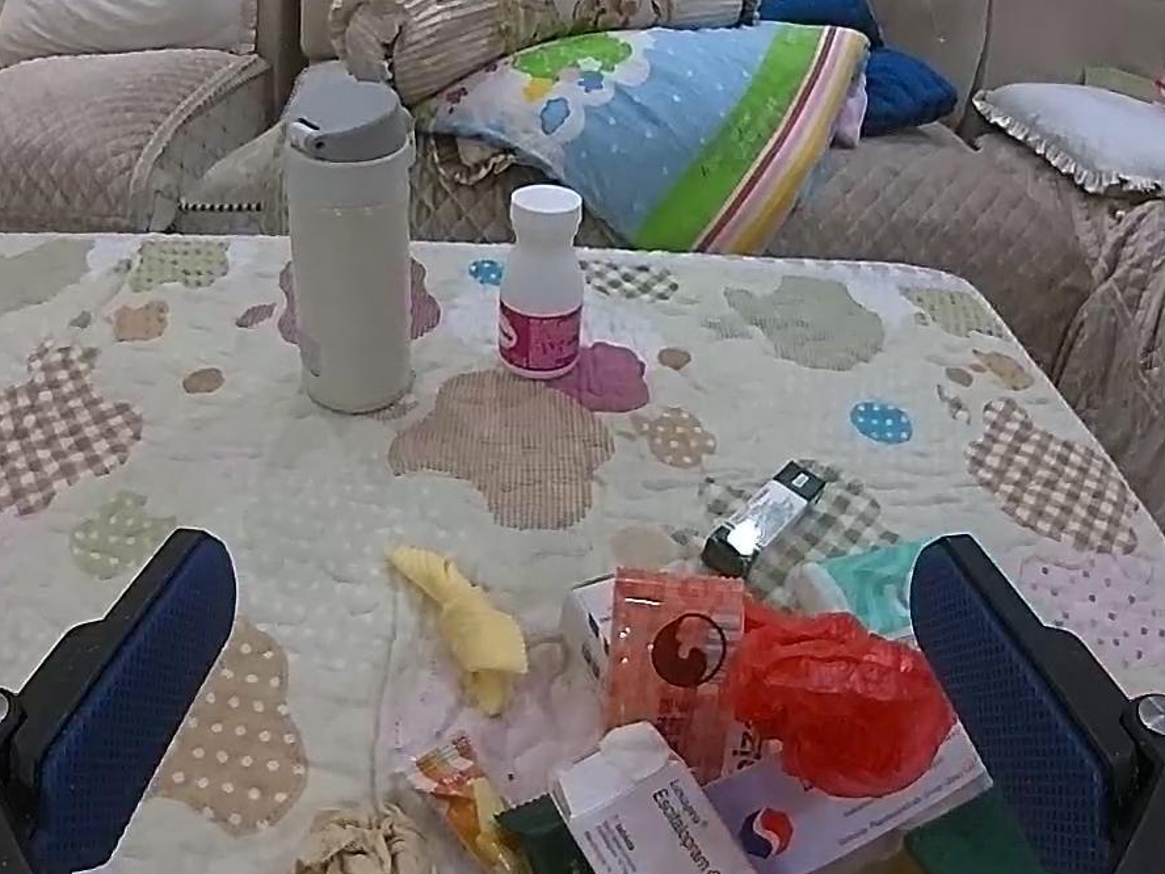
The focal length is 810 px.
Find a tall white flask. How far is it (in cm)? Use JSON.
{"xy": [347, 130], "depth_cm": 35.4}
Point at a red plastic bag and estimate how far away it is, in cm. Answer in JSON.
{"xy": [857, 711], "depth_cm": 20.3}
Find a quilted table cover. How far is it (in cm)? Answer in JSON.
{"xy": [106, 391], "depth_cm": 42.7}
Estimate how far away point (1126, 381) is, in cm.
104.5
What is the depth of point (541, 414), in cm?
45.3
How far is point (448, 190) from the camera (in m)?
1.05
